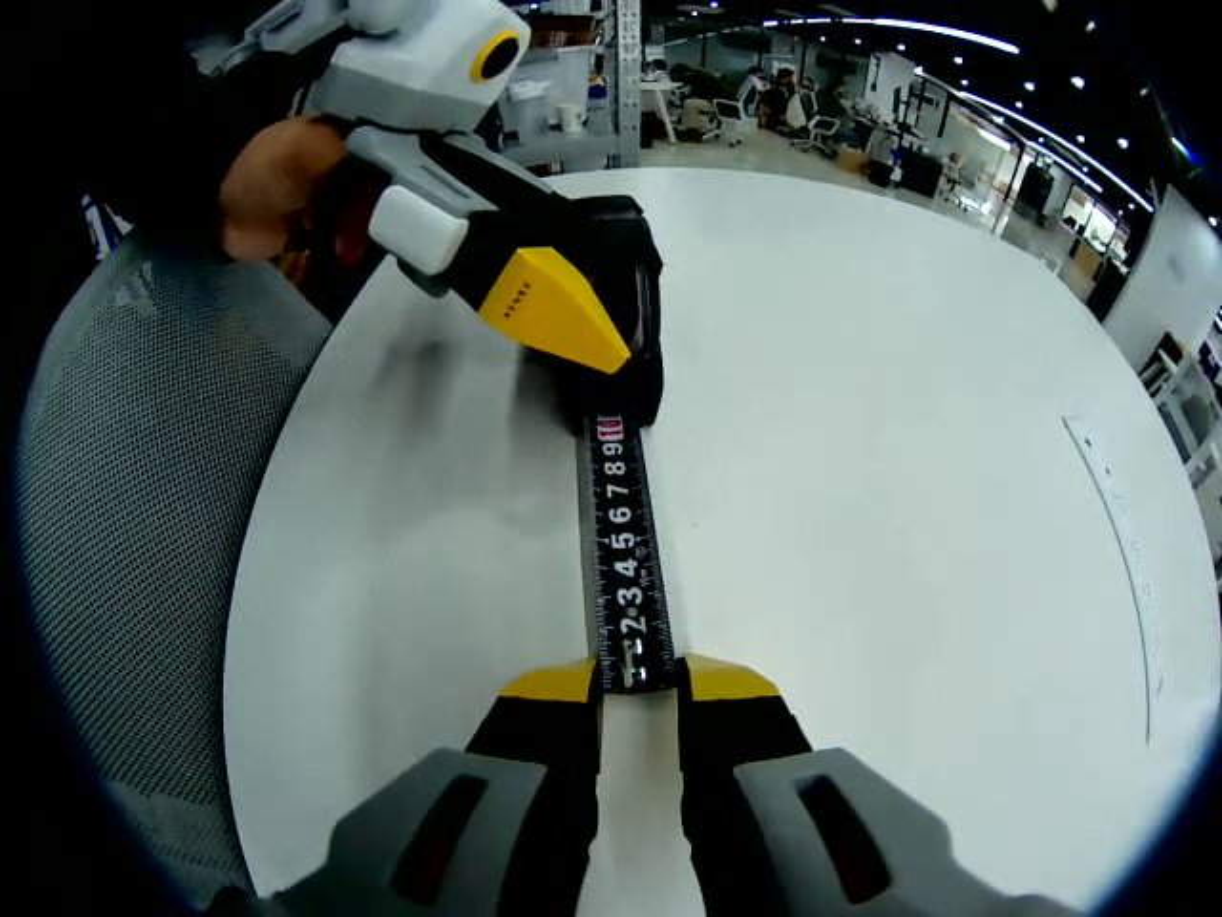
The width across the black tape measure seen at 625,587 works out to 25 millimetres.
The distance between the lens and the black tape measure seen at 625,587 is 126 millimetres.
